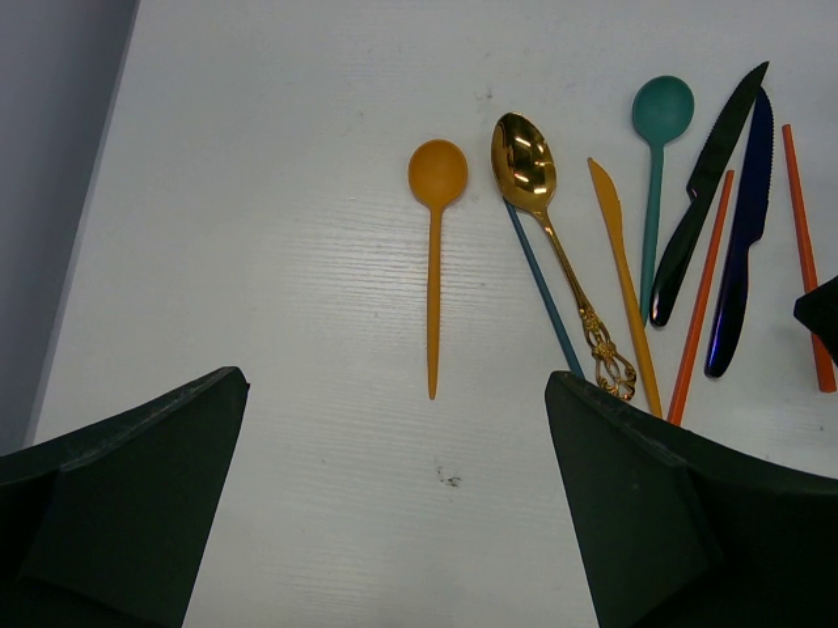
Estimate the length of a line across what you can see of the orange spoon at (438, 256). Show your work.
Physical size ≈ 16.9 cm
Edges: (438, 139), (438, 386)
Size in the image = 386 - 139 = 247 px
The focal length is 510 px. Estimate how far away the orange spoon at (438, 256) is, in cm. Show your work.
Distance = focal length · physical size / size in the image = 510 · 16.9 / 247 = 34.9 cm
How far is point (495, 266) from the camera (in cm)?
35.0
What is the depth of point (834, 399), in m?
0.319
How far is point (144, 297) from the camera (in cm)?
36.2
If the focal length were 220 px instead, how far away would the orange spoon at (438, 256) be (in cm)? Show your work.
Distance = focal length · physical size / size in the image = 220 · 16.9 / 247 = 15.1 cm
